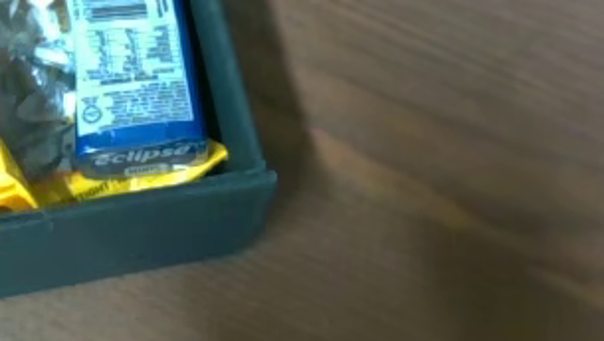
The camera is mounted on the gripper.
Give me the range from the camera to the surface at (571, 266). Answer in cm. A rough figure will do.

approx. 28 cm

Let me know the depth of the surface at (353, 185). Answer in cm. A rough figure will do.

approx. 27 cm

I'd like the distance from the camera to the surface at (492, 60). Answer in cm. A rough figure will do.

approx. 31 cm

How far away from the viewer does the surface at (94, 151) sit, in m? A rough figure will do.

approx. 0.18 m

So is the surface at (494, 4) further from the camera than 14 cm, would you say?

yes

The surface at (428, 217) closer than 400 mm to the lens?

yes

